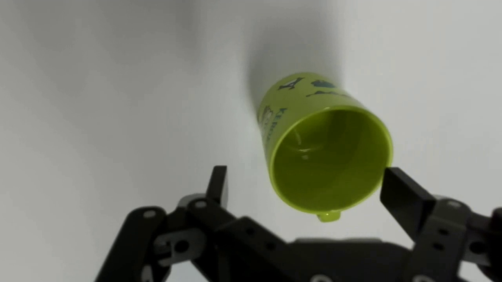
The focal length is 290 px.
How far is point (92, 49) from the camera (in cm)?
24.0
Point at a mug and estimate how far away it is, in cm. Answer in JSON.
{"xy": [326, 139], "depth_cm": 27.7}
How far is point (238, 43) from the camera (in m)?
0.25
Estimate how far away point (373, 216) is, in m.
0.35
